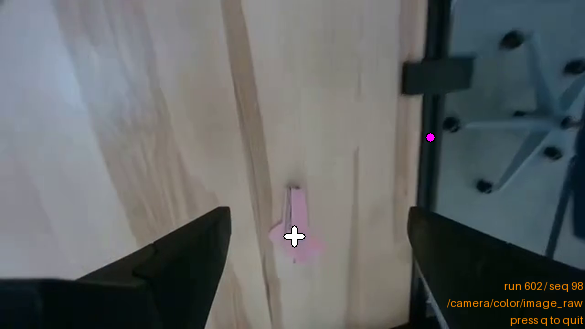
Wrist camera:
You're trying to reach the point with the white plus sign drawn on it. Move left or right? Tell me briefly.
Left, no doubt.

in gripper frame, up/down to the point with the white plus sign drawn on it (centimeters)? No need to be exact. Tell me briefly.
About 8 centimeters down.

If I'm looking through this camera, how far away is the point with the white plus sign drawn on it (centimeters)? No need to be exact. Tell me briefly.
Close to 24 centimeters.

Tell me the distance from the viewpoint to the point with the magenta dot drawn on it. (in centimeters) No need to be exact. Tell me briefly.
Approximately 24 centimeters.

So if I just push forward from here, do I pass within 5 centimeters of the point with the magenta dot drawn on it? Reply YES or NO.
NO

